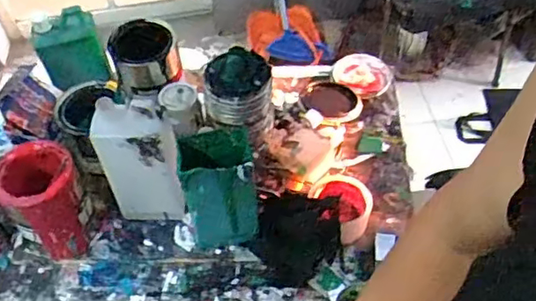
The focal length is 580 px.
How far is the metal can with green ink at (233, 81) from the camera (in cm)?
88.6
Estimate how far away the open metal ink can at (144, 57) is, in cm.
92.0
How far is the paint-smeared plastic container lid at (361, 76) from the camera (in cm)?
107.6
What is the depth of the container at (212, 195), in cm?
79.9
